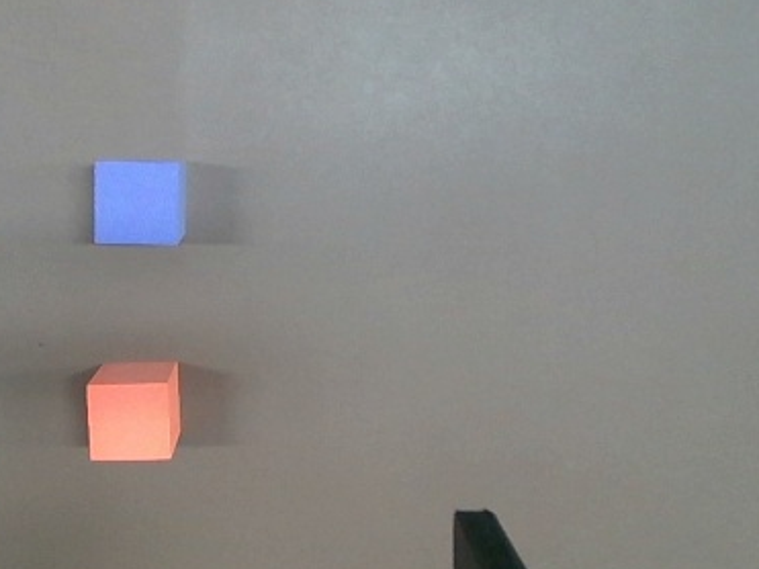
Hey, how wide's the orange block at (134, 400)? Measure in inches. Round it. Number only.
3
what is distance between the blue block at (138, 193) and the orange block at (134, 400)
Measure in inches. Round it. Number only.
6
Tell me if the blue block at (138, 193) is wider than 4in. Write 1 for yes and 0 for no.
0
